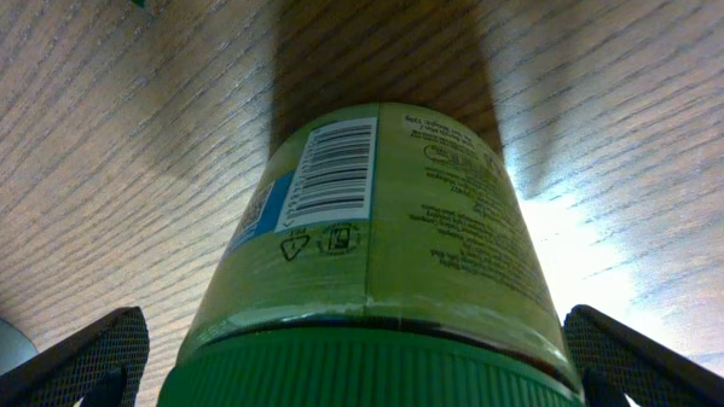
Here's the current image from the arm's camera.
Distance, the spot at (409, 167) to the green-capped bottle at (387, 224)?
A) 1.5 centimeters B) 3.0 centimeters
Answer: A
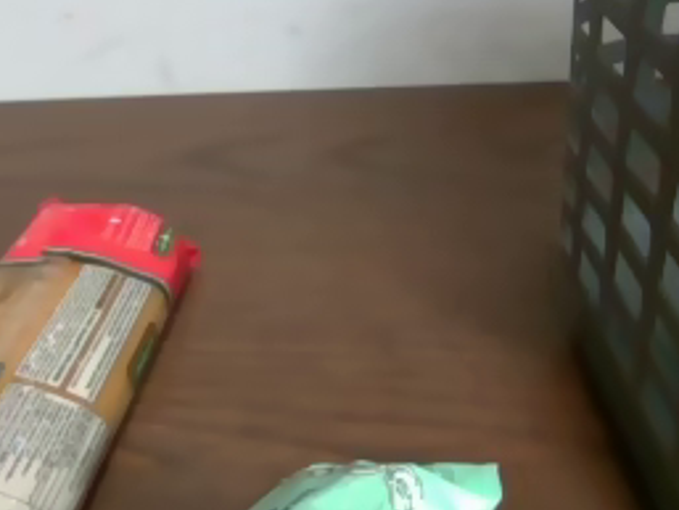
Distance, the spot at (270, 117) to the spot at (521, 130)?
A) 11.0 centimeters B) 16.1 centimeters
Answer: B
